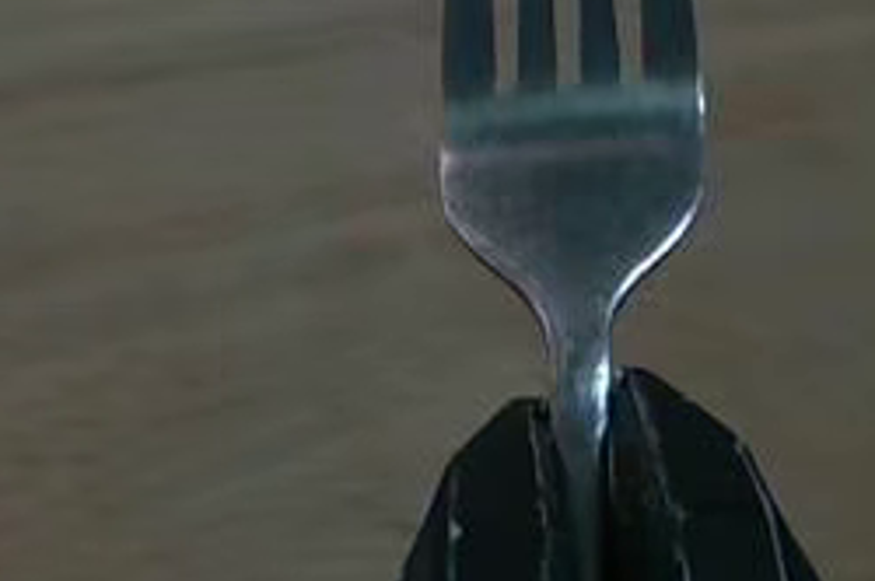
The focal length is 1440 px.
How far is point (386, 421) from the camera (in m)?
0.318
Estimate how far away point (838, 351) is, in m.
0.352
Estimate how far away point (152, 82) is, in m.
0.427
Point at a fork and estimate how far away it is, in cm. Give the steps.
Location: (572, 180)
Edges: (442, 192), (698, 192)
Size in pixels = 698 − 442 = 256 px
Actual size ≈ 2.2 cm
Depth = focal length × actual size ÷ size in pixels = 1440 × 2.2 ÷ 256 = 12.4 cm
